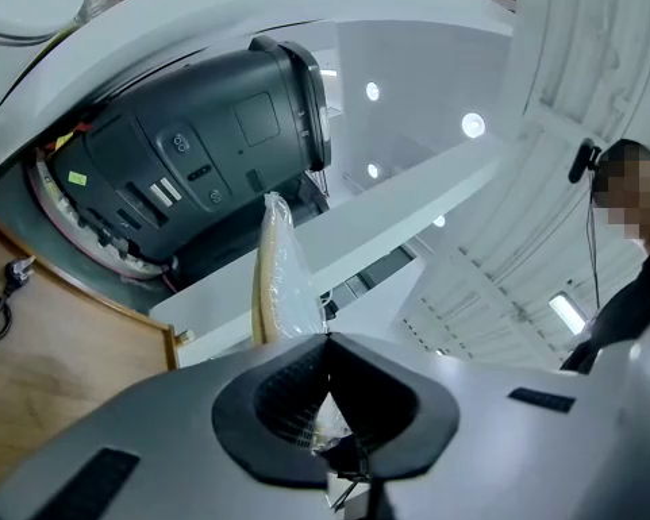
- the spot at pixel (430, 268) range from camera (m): 3.00
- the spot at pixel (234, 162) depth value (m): 0.62
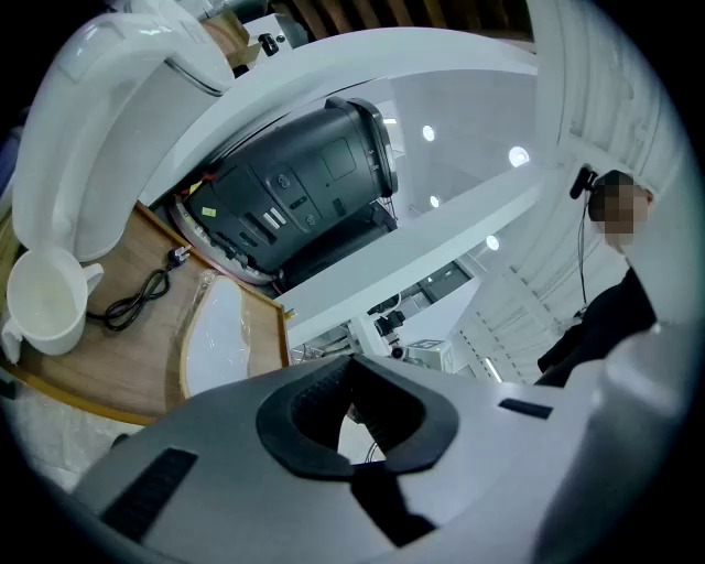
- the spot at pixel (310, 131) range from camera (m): 0.52
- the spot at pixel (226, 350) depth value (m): 0.21
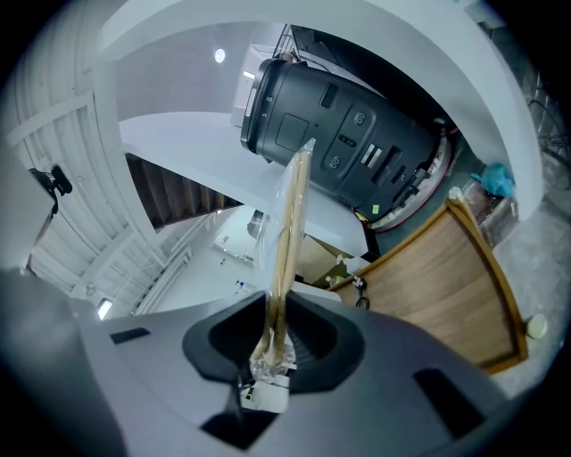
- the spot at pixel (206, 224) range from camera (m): 3.24
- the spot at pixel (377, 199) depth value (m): 0.62
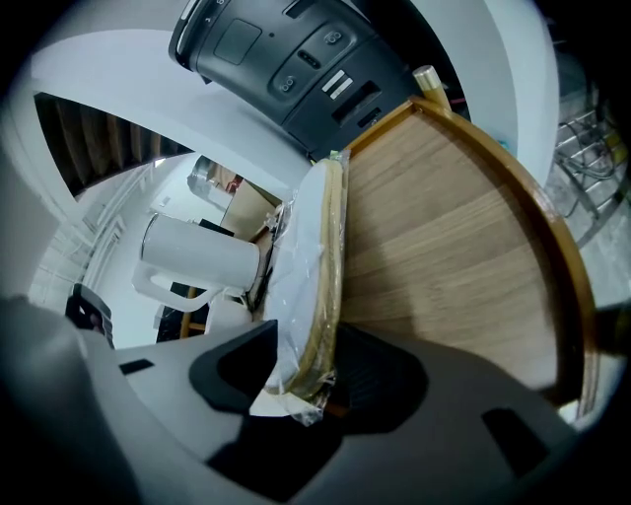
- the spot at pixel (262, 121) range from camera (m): 0.68
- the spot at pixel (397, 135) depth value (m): 0.13
